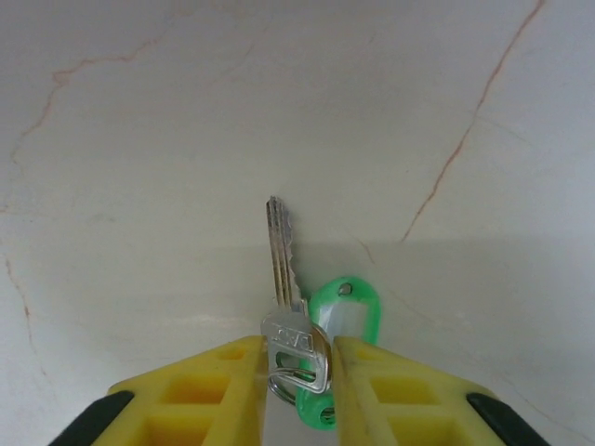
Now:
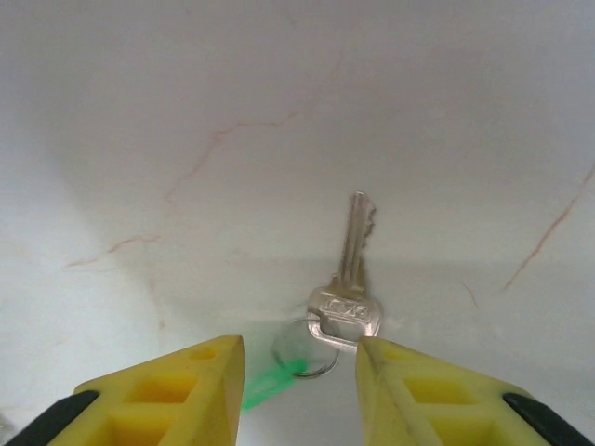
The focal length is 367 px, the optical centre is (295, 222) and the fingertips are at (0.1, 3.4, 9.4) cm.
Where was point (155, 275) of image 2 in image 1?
[9, 253]
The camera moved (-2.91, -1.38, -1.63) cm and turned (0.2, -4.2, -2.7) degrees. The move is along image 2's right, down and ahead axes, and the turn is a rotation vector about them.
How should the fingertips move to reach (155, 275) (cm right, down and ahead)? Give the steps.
Match in image 1: (9, 253)
Lens distortion: small
Without the rotation = (9, 253) rotated by (-0.2, 4.2, 2.7) degrees = (49, 240)
Disparity in x = 49 - 155 = -106 px
Pixels from centre = 49 - 295 = -246 px
Depth = (focal length * move right - pixels from centre * move ahead) / disparity = (367 * (-2.91) - (-246) * (-1.63)) / (-106) = (-1067.97 - 400.98) / (-106) = -1468.95 / (-106) = 13.9 cm
Right of the camera = (x - centre x) * depth / focal length = (155 - 295) * 13.9 / 367 = -5.3 cm
Down from the camera = (y - centre y) * depth / focal length = (275 - 222) * 13.9 / 367 = 2.0 cm
From the fingertips = (right, down, depth) - fingertips = (-5.3, 2.0, 13.9) - (0.1, 3.4, 9.4) = (-5.4, -1.4, 4.5) cm
Between the fingers? no
